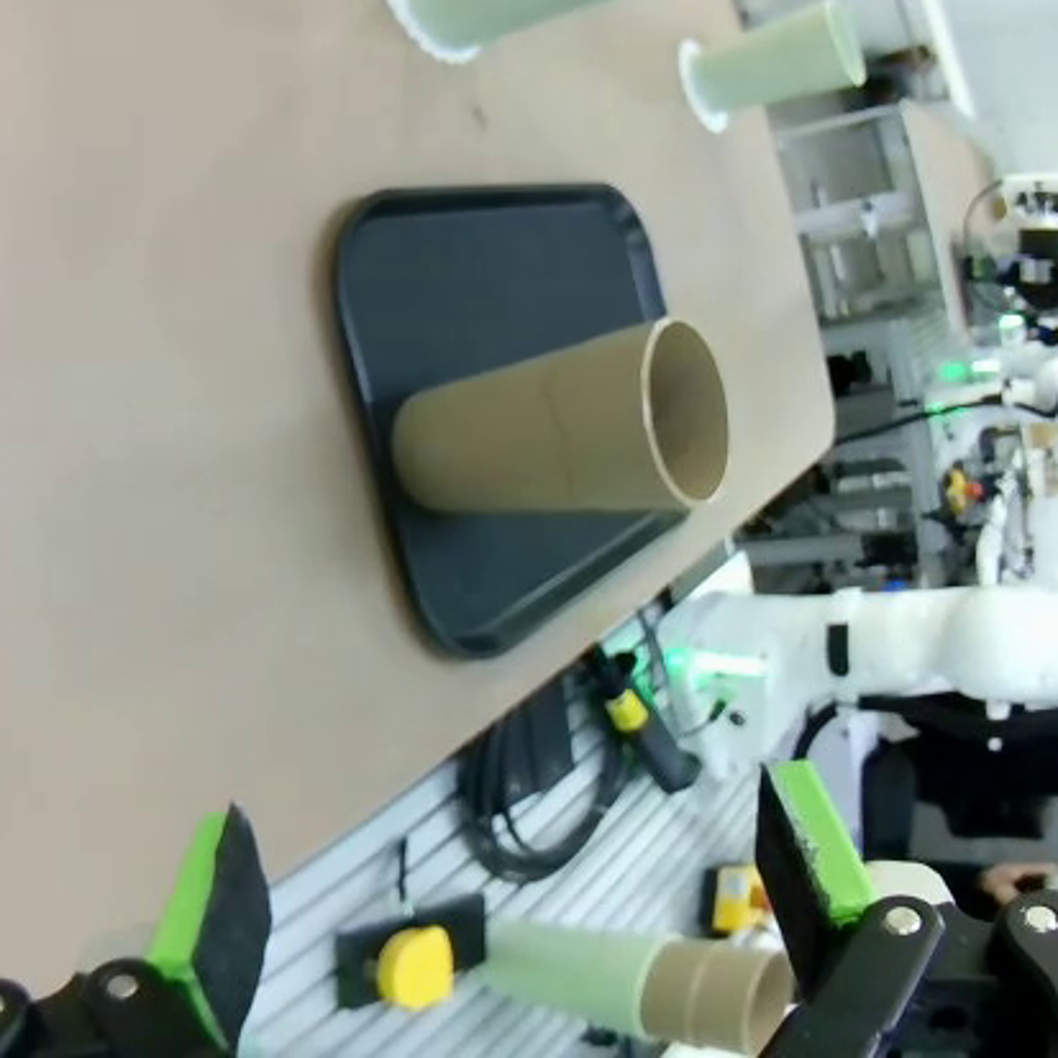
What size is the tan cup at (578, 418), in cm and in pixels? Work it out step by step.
Actual span: about 16.7 cm
Edge pixels: (394, 426), (725, 412)
Span in the image = sqrt((725 - 394)^2 + (426 - 412)^2) = 331 px
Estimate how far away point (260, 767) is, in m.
0.403
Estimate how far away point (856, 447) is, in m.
2.385
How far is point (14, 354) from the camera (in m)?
0.336
